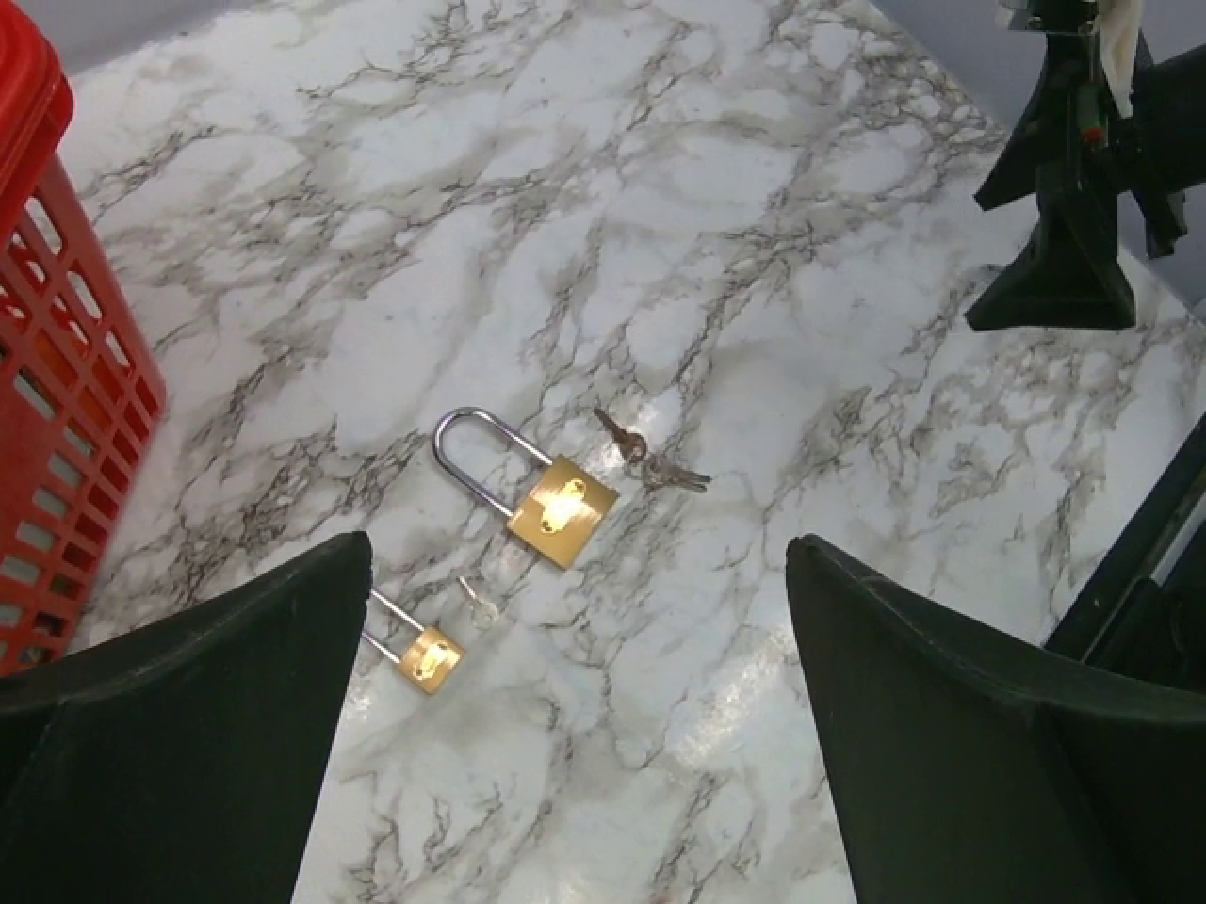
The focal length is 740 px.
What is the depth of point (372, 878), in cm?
37.6
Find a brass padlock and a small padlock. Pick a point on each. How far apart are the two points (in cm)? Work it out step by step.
Brass padlock: at (568, 503), depth ≈ 44.2 cm
Small padlock: at (428, 660), depth ≈ 40.5 cm
Gap in the image plane ≈ 11.2 cm
Depth gap = 44.2 - 40.5 = 3.7 cm
Distance = √(gap in the image plane² + depth gap²) = √(11.2² + 3.7²) = 11.8 cm
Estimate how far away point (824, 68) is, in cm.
61.4
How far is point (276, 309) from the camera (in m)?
0.45
